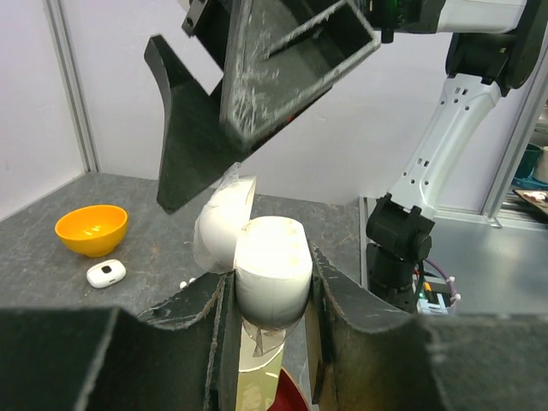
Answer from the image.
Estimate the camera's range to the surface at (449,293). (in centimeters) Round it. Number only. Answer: 54
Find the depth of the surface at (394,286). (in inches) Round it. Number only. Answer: 20
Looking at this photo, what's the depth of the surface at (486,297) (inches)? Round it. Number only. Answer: 21
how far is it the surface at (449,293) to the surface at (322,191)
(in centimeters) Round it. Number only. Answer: 38
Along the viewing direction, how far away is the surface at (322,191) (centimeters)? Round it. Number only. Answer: 83
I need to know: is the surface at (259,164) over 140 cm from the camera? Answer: nope
